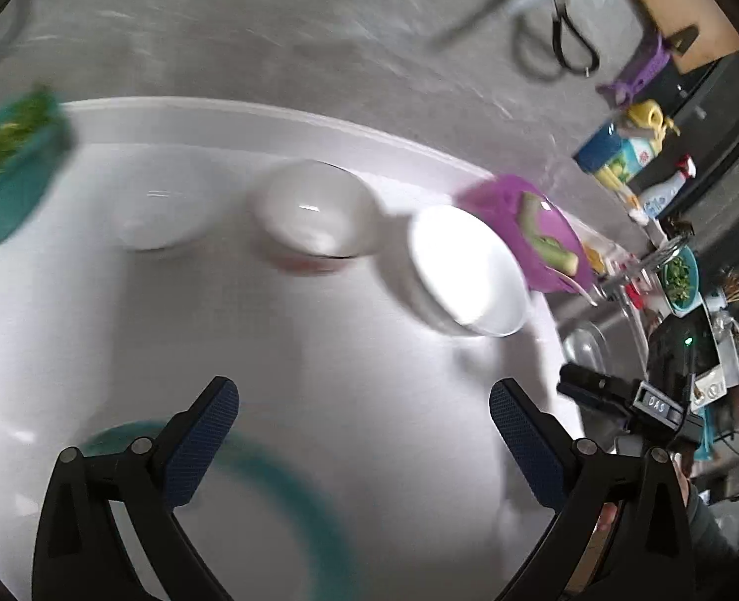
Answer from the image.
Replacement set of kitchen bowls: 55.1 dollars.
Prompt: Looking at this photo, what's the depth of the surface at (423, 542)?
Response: 195 millimeters

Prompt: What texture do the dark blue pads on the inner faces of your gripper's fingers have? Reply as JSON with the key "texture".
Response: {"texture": "fine grid or dotted texture"}

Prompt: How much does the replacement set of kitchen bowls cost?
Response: 55.1 dollars

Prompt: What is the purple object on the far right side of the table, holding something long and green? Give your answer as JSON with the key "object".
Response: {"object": "bowl"}

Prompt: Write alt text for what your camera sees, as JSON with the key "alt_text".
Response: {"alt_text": "Two black gripper fingers reach over a white surface with several bowls and containers, with a sink and cleaning bottles off to the right."}

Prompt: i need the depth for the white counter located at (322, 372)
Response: 236 millimeters

